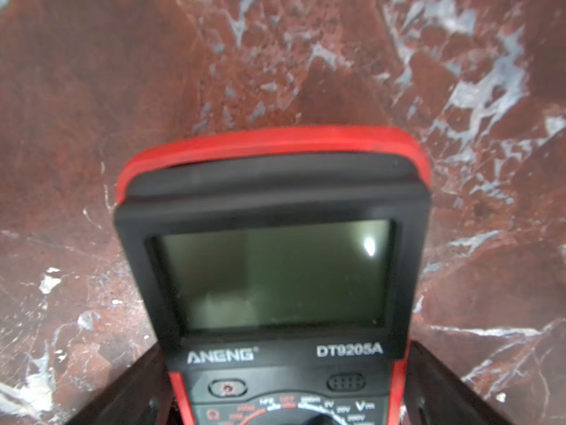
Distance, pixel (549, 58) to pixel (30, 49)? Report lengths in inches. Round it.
About 7 in
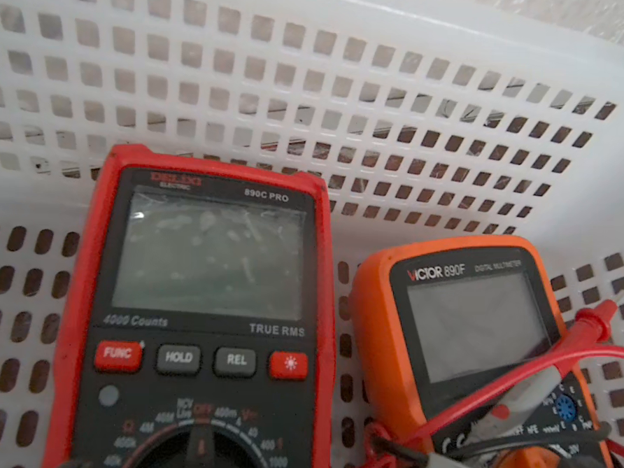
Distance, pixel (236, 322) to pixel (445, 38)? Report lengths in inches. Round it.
About 4 in
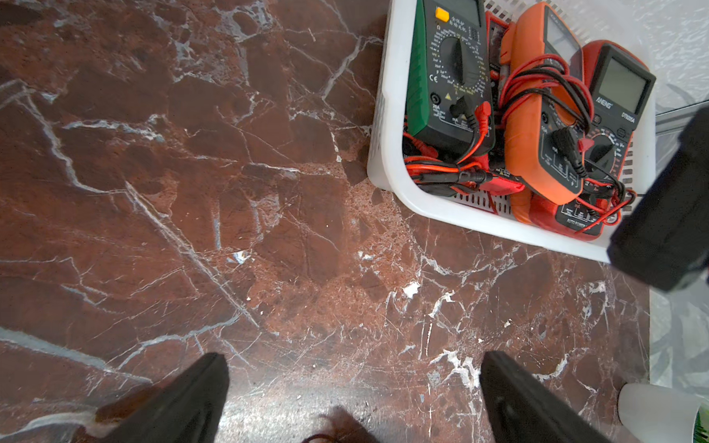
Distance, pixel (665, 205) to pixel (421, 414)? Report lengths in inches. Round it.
About 11 in
